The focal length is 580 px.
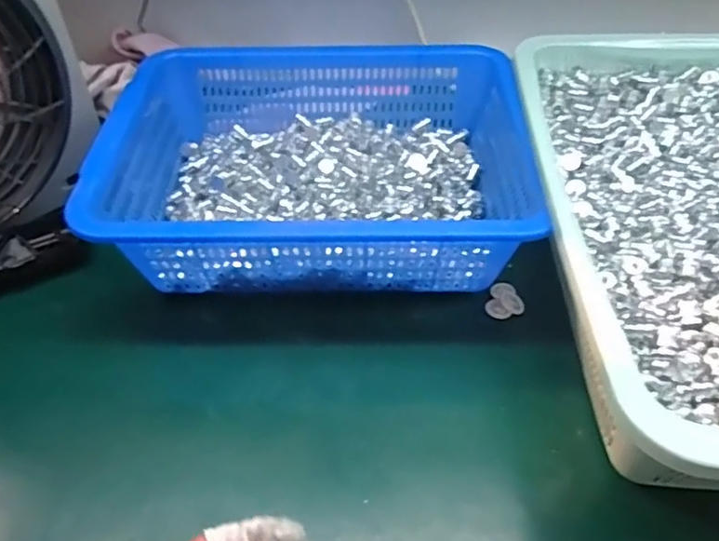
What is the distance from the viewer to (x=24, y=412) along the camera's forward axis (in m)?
0.416

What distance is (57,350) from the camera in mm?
455

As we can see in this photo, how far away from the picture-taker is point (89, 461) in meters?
0.400

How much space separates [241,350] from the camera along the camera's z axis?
0.451 metres

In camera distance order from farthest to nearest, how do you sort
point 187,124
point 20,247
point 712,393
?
point 187,124
point 20,247
point 712,393

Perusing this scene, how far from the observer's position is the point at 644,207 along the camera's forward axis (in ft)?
1.445

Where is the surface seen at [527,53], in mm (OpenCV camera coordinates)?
(152, -196, 524)

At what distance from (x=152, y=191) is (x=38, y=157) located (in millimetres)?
124

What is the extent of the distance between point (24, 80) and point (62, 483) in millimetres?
315

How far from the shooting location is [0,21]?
17.35 inches

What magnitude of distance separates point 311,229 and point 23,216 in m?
0.291

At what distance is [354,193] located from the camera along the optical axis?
1.702ft

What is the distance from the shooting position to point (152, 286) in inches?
19.00

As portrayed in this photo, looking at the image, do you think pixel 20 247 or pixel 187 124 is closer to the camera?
pixel 20 247

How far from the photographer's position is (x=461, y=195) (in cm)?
52.5

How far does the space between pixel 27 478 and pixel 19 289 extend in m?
0.178

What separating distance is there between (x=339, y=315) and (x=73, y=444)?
0.224 meters

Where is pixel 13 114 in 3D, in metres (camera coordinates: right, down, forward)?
(-0.281, -0.126, 0.475)

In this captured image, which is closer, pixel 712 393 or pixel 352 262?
pixel 712 393

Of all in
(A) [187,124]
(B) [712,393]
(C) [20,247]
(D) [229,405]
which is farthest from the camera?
(A) [187,124]

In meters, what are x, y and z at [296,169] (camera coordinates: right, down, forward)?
(-0.059, -0.095, 0.546)

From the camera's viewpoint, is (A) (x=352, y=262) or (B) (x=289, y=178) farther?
(B) (x=289, y=178)

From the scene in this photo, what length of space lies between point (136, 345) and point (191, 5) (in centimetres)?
42.5
